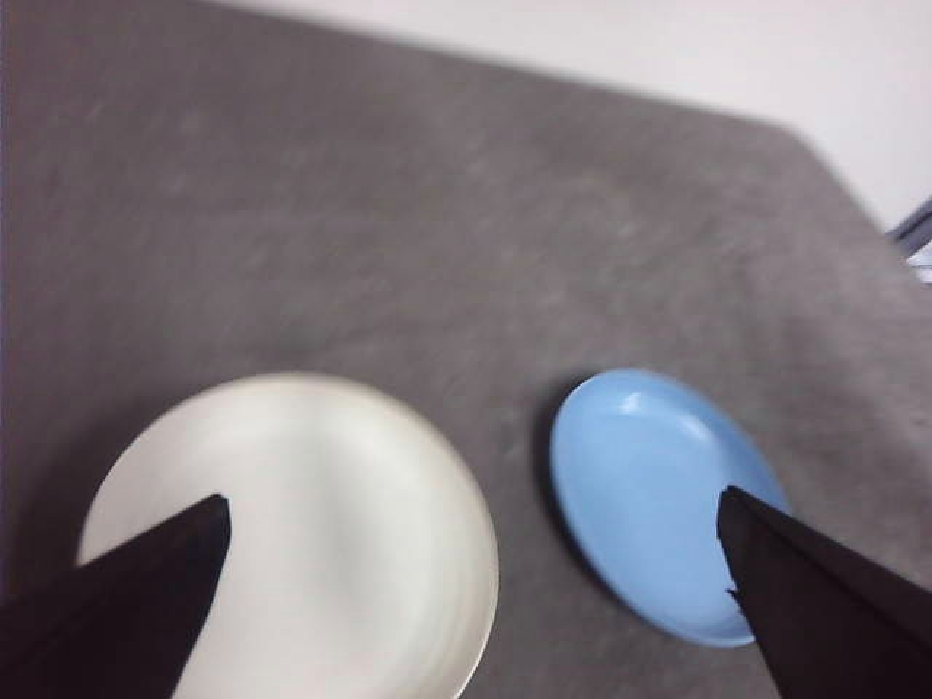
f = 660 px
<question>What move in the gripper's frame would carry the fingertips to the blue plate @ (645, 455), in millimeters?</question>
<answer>In the end effector's own frame, reaching the blue plate @ (645, 455) takes a move of 126 millimeters right, 177 millimeters down and 333 millimeters forward.</answer>
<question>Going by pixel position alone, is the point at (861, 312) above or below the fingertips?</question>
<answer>The point at (861, 312) appears above the fingertips in the photo.</answer>
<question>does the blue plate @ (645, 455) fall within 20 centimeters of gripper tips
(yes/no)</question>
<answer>no</answer>
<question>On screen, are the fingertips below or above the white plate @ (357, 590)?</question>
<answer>In the image, the fingertips are above the white plate @ (357, 590).</answer>
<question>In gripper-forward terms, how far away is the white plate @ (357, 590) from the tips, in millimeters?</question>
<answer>Roughly 183 millimeters ahead of the tips.</answer>
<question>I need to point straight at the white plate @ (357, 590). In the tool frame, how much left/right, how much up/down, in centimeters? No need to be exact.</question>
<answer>It's 7 centimeters left and 17 centimeters down in the gripper's frame.</answer>
